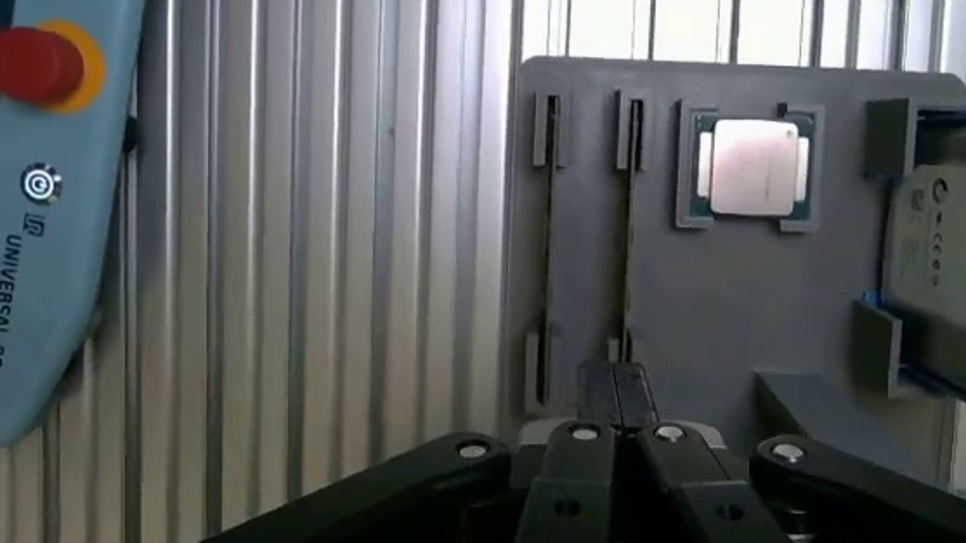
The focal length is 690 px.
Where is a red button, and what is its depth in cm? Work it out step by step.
Position in the image: (40, 63)
Opposite edges: (42, 30), (42, 103)
Apparent size = 103 - 30 = 73 px
True size: about 2.8 cm
Depth = focal length * true size / apparent size = 690 * 2.8 / 73 = 26.5 cm
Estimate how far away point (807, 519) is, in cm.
9.7
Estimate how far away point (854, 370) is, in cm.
32.0
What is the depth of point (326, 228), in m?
0.326
